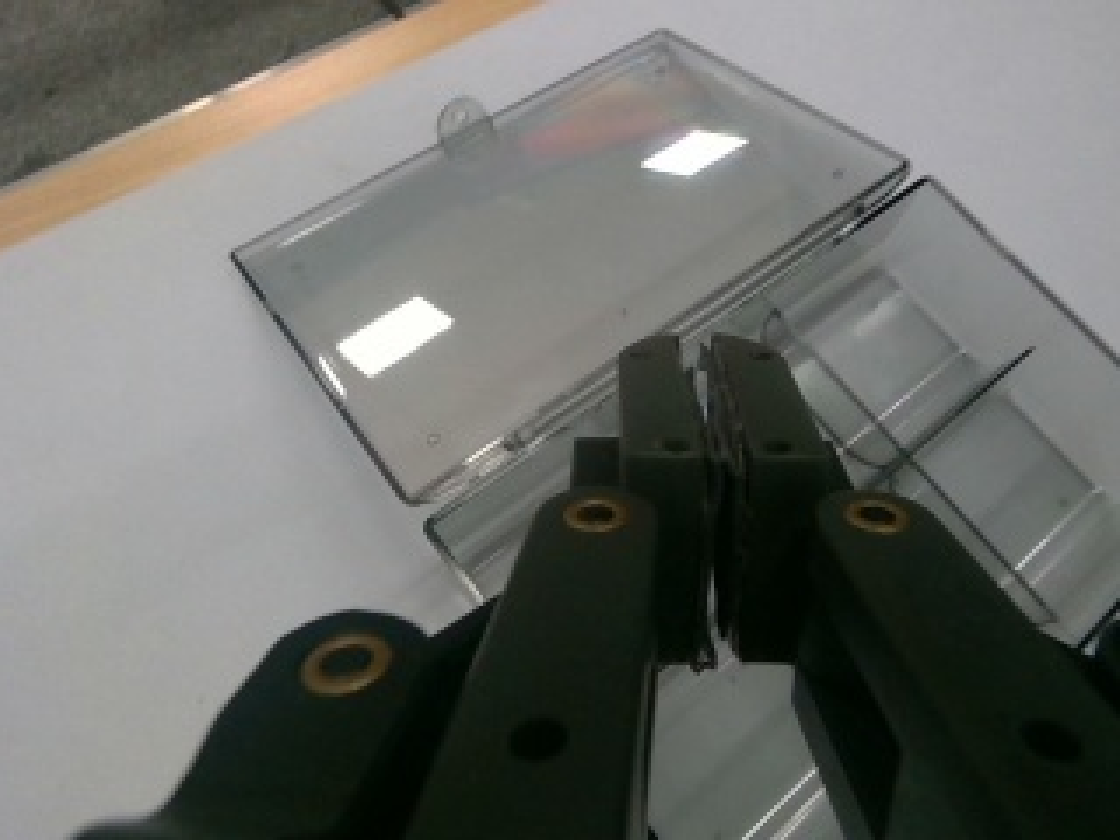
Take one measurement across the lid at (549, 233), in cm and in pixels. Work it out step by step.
Real span ≈ 19.3 cm
Edges: (328, 388), (761, 85)
Span in the image = sqrt((761 - 328)^2 + (388 - 85)^2) = 528 px
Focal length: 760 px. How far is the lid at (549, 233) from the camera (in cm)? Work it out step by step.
Depth = focal length * real span / span in the image = 760 * 19.3 / 528 = 27.8 cm
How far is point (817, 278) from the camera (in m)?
0.252
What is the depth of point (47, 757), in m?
0.194
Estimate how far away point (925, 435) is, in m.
0.251
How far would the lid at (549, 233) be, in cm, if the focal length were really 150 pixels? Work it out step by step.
Depth = focal length * real span / span in the image = 150 * 19.3 / 528 = 5.5 cm
